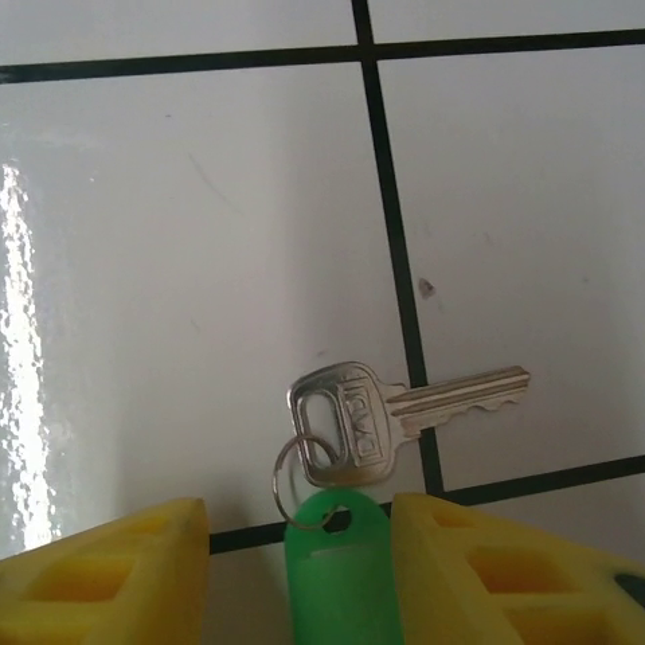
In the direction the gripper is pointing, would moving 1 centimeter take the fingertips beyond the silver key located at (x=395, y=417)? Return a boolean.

False

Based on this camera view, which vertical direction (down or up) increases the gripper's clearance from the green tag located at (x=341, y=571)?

Up.

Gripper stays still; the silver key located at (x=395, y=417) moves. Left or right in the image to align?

Left.

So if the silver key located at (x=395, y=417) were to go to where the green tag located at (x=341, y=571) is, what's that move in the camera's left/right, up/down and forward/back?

1.2 centimeters left / 2.9 centimeters down / 0.8 centimeters back.

